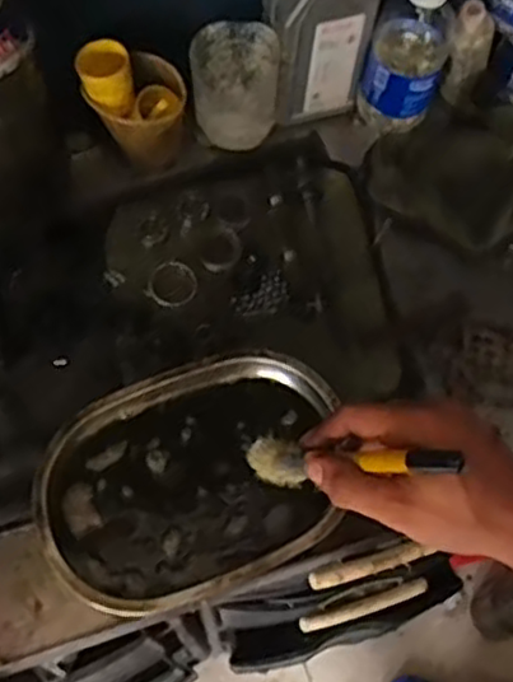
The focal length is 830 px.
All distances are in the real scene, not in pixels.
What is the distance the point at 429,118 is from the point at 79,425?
0.398m

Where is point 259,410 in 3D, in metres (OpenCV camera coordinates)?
(0.002, 0.051, 0.614)

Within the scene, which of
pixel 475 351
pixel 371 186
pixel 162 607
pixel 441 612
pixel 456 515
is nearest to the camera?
pixel 456 515

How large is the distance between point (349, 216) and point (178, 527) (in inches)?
11.76

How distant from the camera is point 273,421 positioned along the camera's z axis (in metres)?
0.609

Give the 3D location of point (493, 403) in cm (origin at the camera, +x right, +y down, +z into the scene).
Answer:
(18.4, 4.9, 63.9)

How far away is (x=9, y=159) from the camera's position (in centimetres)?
61.9

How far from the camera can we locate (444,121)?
720 mm

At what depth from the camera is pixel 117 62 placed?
63.2 centimetres

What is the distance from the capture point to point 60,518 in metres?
0.574

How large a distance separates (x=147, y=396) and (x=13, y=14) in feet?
0.888

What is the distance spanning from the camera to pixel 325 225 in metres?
0.693

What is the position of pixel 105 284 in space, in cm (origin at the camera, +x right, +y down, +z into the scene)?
(-12.0, -4.5, 66.7)

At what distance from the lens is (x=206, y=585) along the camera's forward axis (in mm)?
555

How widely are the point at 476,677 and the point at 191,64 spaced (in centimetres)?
109.6

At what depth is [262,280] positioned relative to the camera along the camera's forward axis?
0.669 metres

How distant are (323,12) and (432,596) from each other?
59.9cm

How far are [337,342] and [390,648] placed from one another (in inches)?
34.91

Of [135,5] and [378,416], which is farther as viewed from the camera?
[135,5]

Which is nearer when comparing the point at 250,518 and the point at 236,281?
the point at 250,518

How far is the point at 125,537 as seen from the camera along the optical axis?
0.574m

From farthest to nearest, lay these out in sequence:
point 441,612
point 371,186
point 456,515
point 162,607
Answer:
point 441,612
point 371,186
point 162,607
point 456,515

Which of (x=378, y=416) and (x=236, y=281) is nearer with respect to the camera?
(x=378, y=416)
